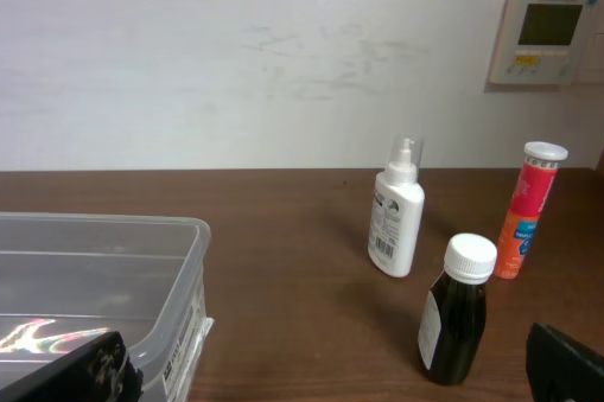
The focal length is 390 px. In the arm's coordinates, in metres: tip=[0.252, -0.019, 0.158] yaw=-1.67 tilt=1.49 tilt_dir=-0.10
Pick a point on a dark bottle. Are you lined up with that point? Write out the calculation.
Dark bottle: pixel (452, 325)
Going straight down, the gripper lands: below the image
Error right in the image: about 0.097 m
Error up in the image: about 0.121 m
Image right, in the arm's axes = (cos(yaw), sin(yaw)) = (cos(-1.67), sin(-1.67)) = (-0.099, -0.995)
Image up, in the arm's axes = (-sin(yaw), cos(yaw)) = (0.995, -0.099)
Move = error right * image right + error up * image up = 0.097 * (-0.099, -0.995) + 0.121 * (0.995, -0.099) = (0.111, -0.108) m
Target = tip + move = (0.252, -0.019) + (0.111, -0.108) = (0.363, -0.127) m
Length of the move = sqrt(0.111^2 + (-0.108)^2) = 0.155 m
Lined up (within 0.02 m)? 0.155 >= 0.02, so no
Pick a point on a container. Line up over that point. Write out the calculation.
Container: pixel (51, 279)
Going straight down, the gripper lands: below the image
Error right in the image: about -0.207 m
Error up in the image: about 0.176 m
Image right, in the arm's axes = (cos(yaw), sin(yaw)) = (cos(-1.67), sin(-1.67)) = (-0.099, -0.995)
Image up, in the arm's axes = (-sin(yaw), cos(yaw)) = (0.995, -0.099)
Move = error right * image right + error up * image up = -0.207 * (-0.099, -0.995) + 0.176 * (0.995, -0.099) = (0.196, 0.189) m
Target = tip + move = (0.252, -0.019) + (0.196, 0.189) = (0.448, 0.170) m
Length of the move = sqrt(0.196^2 + 0.189^2) = 0.272 m
Lined up already (within 0.02 m)? 0.272 >= 0.02, so no
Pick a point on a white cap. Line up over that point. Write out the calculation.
White cap: pixel (471, 249)
Going straight down, the gripper lands: below the image
Error right in the image: about 0.100 m
Error up in the image: about 0.133 m
Image right, in the arm's axes = (cos(yaw), sin(yaw)) = (cos(-1.67), sin(-1.67)) = (-0.099, -0.995)
Image up, in the arm's axes = (-sin(yaw), cos(yaw)) = (0.995, -0.099)
Move = error right * image right + error up * image up = 0.100 * (-0.099, -0.995) + 0.133 * (0.995, -0.099) = (0.122, -0.113) m
Target = tip + move = (0.252, -0.019) + (0.122, -0.113) = (0.374, -0.132) m
Length of the move = sqrt(0.122^2 + (-0.113)^2) = 0.166 m
Lined up already (within 0.02 m)? 0.166 >= 0.02, so no
